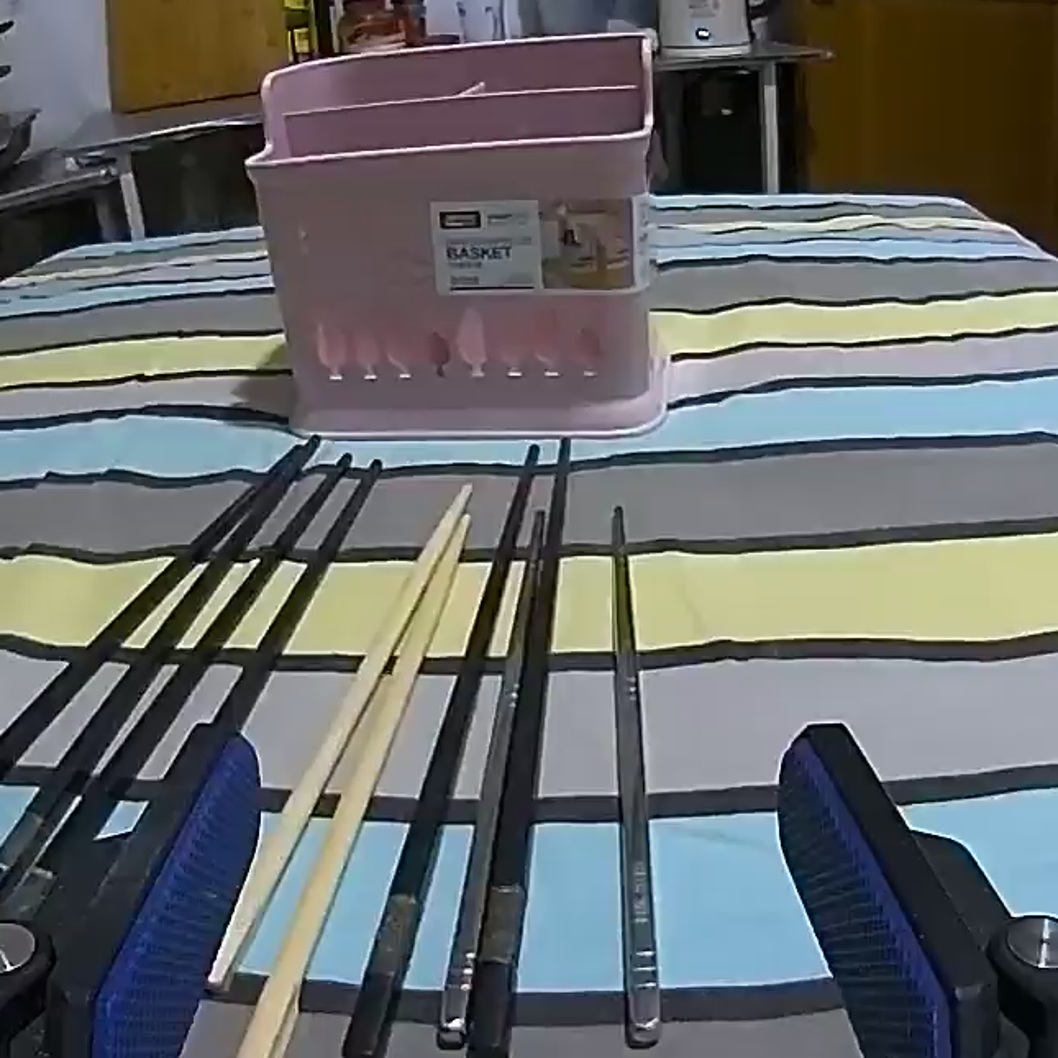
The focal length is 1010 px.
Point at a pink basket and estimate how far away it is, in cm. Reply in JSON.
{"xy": [458, 230], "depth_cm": 34.1}
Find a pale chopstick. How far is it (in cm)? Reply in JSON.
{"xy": [276, 1014], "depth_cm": 17.0}
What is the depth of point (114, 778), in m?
0.231
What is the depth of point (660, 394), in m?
0.377
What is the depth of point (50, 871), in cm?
20.1
